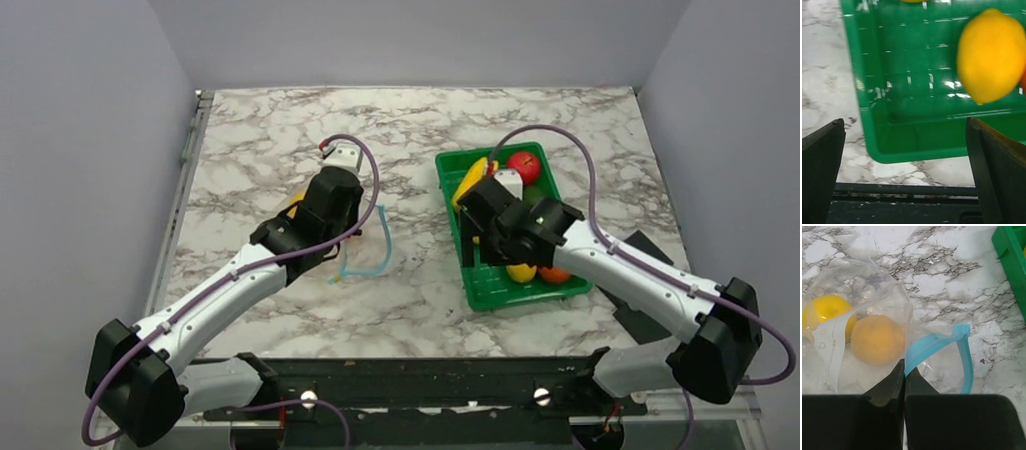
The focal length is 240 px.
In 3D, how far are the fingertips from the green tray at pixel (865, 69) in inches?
Approximately 3.2 inches.
